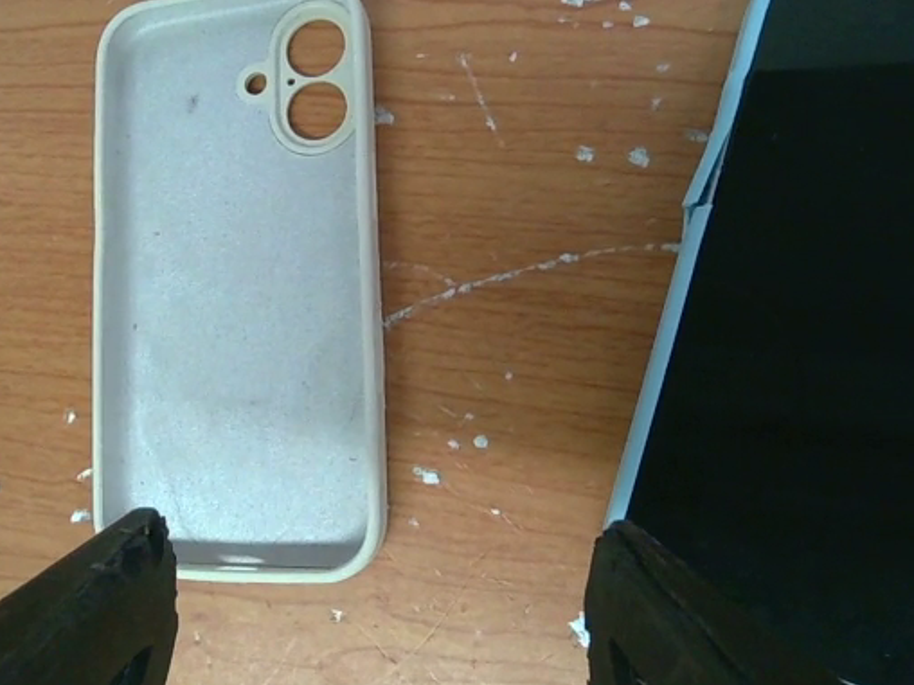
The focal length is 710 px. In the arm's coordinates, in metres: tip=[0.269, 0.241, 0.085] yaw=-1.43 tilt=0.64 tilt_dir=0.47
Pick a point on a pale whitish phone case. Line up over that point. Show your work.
Pale whitish phone case: at (238, 344)
Where the gripper would land: (463, 477)
Error right in the image ~ -0.057 m
Error up in the image ~ 0.033 m
Image right, in the arm's axes = (cos(yaw), sin(yaw)) = (cos(-1.43), sin(-1.43)) = (0.140, -0.990)
Image up, in the arm's axes = (-sin(yaw), cos(yaw)) = (0.990, 0.140)
Move = error right * image right + error up * image up = -0.057 * (0.140, -0.990) + 0.033 * (0.990, 0.140) = (0.025, 0.061) m
New position = tip + move = (0.269, 0.241) + (0.025, 0.061) = (0.294, 0.302) m
Length of the move = sqrt(0.025**2 + 0.061**2) = 0.066 m
Already lined up (within 0.02 m)? 0.066 >= 0.02, so no
